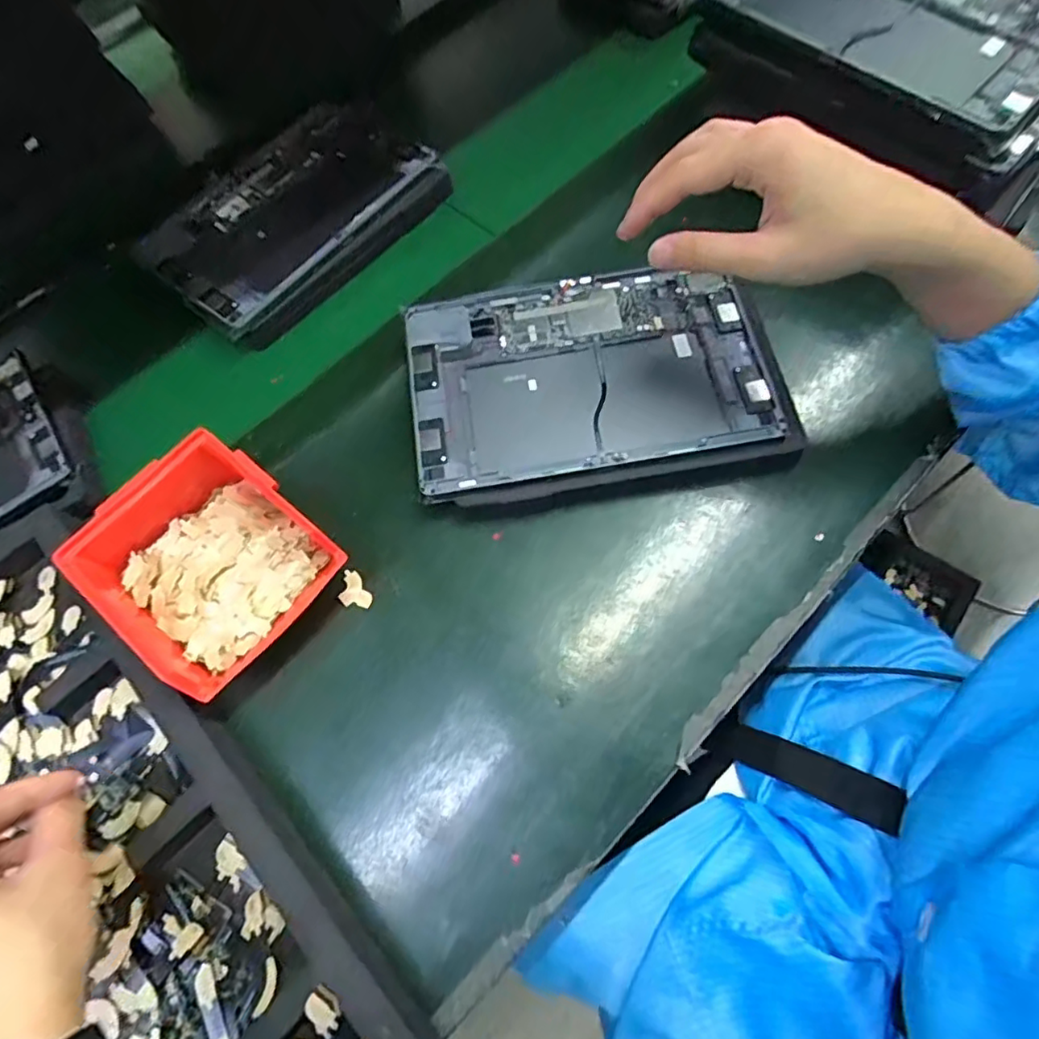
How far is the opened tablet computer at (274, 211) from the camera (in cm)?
54.3
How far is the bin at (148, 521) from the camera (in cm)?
38.4
